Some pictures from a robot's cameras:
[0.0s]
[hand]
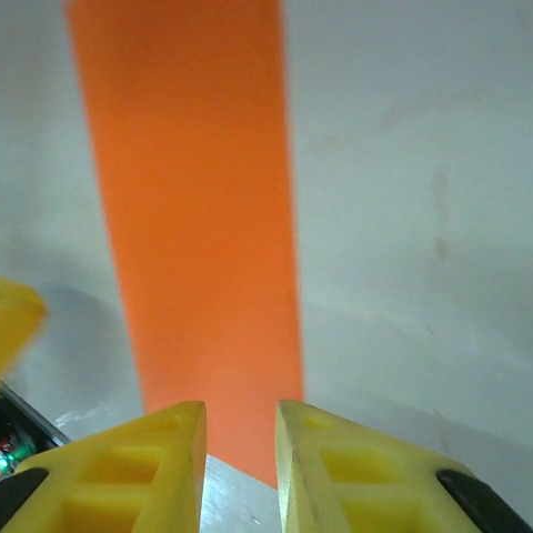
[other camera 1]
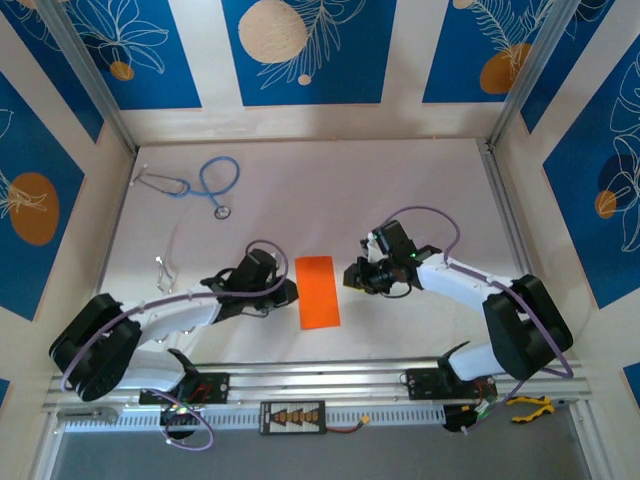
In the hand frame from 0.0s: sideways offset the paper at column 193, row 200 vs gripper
Left by 0.7 inches.

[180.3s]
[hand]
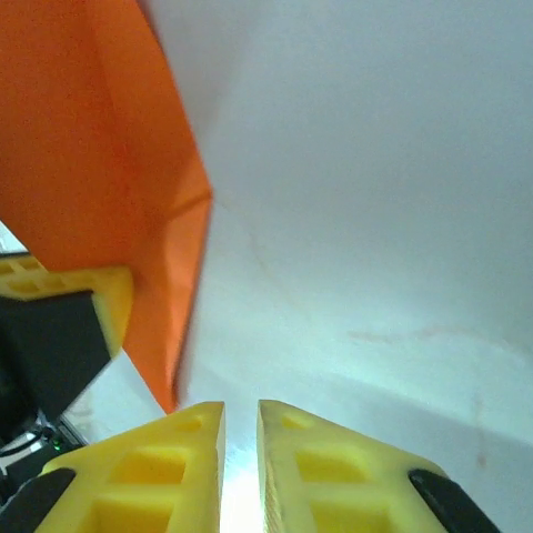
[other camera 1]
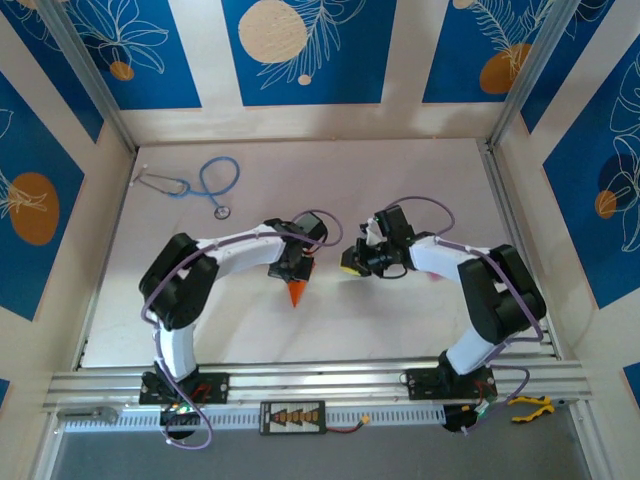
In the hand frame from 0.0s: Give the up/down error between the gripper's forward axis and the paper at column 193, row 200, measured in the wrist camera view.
Up by 0.8 inches.

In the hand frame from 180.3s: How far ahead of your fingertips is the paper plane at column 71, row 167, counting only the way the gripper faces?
3.9 inches.

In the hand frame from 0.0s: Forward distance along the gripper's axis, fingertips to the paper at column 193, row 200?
3.4 inches.

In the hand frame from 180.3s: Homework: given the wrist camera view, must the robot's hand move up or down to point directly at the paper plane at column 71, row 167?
Up.

